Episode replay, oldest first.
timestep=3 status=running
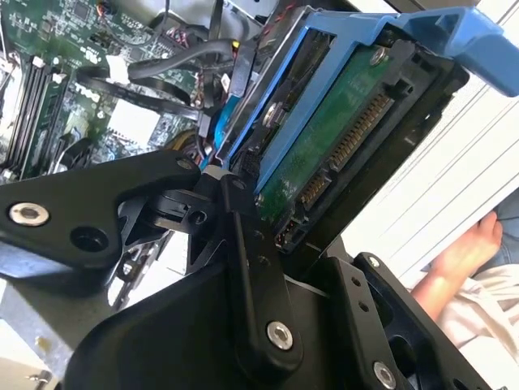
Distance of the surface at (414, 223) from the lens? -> 44.6 cm.
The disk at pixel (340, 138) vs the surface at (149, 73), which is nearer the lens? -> The disk at pixel (340, 138).
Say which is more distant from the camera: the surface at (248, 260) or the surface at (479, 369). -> The surface at (479, 369).
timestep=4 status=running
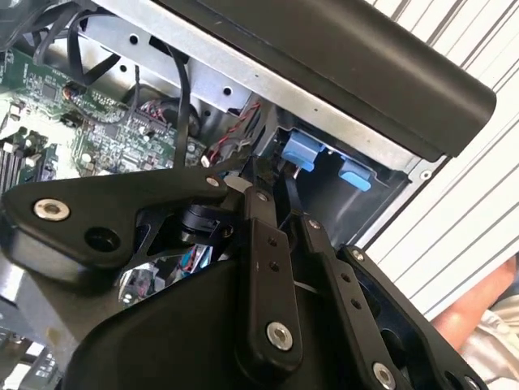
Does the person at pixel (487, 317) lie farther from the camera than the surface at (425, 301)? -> Yep.
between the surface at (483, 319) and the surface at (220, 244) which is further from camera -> The surface at (483, 319).
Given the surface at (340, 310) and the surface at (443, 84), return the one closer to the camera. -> The surface at (340, 310).
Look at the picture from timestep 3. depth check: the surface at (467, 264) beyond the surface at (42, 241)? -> Yep.
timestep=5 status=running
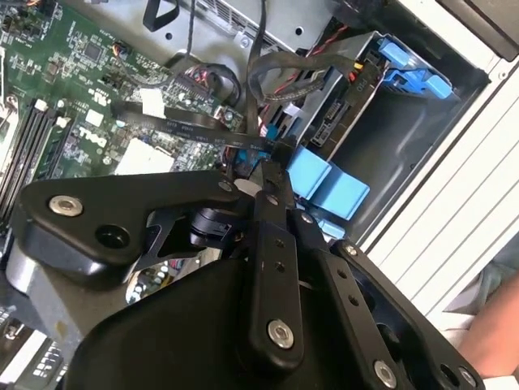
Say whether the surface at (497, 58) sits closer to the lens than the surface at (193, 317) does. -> Nope.
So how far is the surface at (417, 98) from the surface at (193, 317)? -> 23.1 cm.
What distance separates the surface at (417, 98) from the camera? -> 23.2 cm.
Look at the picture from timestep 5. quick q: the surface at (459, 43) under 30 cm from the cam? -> Yep.
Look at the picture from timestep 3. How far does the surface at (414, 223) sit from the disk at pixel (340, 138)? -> 40.4 cm.
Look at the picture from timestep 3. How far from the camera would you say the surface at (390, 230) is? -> 45.1 cm.
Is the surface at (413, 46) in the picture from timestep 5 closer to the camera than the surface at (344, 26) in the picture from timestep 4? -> Nope.
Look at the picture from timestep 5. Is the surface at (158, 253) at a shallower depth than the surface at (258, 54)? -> Yep.
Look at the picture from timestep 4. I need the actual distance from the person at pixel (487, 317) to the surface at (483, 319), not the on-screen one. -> 0.9 cm.
